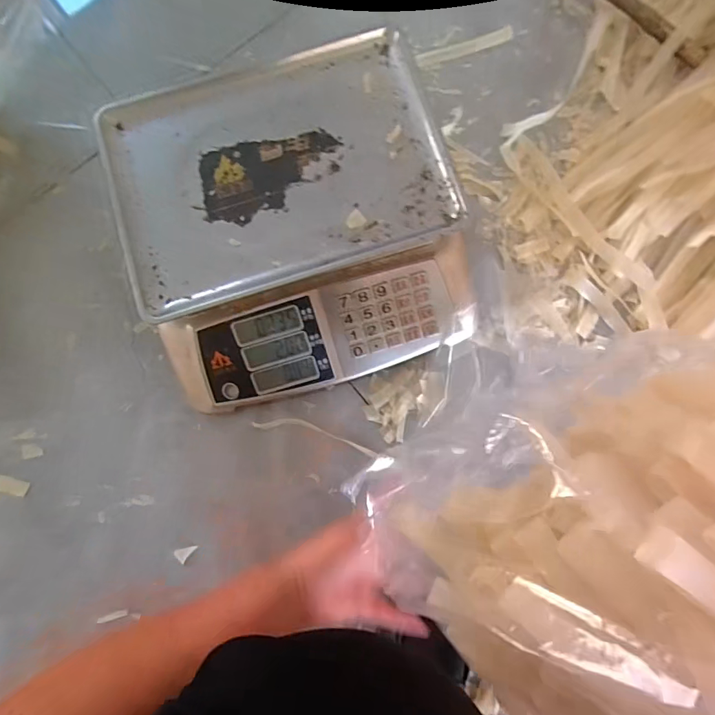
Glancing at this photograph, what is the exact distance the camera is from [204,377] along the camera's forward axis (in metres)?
0.489

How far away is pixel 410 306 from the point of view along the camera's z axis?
1.599ft

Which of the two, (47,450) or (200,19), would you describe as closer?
(47,450)

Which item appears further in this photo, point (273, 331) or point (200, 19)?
point (200, 19)

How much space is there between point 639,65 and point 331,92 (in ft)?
1.330

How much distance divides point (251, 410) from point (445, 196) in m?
0.317

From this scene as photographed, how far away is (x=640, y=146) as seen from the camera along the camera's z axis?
0.543m

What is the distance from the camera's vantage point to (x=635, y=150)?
544 millimetres

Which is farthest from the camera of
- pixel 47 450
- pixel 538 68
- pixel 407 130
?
pixel 538 68

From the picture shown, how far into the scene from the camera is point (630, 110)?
1.827 feet

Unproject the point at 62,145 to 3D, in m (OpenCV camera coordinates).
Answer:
(-0.404, -0.291, 0.612)

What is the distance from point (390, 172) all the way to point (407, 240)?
0.255 feet

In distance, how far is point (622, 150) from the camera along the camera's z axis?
0.545m

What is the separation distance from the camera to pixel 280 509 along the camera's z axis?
0.514 meters

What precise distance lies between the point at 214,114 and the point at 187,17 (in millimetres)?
260

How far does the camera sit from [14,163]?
586 millimetres

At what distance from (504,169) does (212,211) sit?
14.22 inches

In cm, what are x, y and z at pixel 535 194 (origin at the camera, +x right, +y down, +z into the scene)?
(22.1, -20.1, 55.3)

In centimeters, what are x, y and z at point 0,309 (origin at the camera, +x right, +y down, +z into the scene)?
(-44.8, -6.0, 56.0)

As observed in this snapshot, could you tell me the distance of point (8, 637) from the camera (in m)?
0.514

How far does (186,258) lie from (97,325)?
0.624 feet

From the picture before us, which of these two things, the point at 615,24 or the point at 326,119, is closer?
the point at 326,119

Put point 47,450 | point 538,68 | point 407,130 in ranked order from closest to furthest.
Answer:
1. point 407,130
2. point 47,450
3. point 538,68
